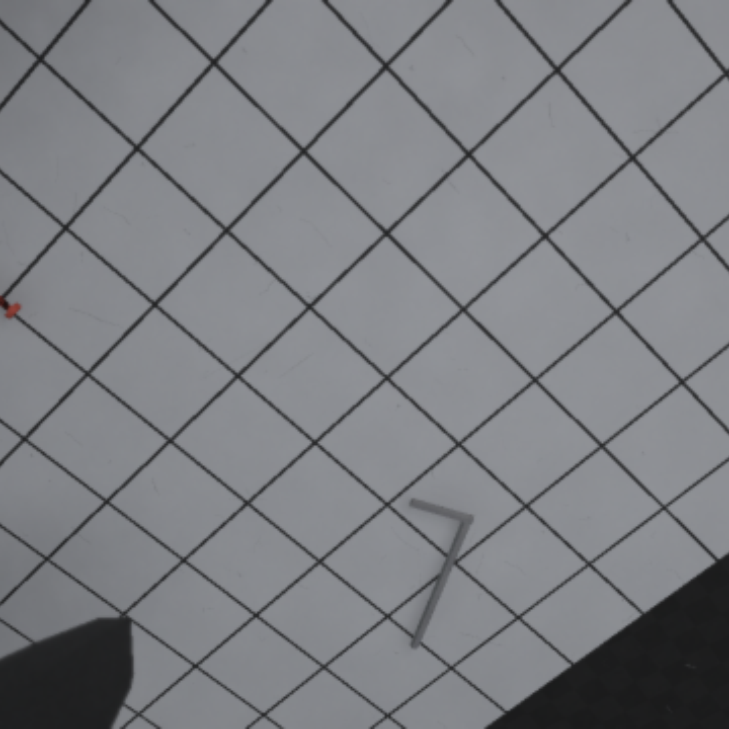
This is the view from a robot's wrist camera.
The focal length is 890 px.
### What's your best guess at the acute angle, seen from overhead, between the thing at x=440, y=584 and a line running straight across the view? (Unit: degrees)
73

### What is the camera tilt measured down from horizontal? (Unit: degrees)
66

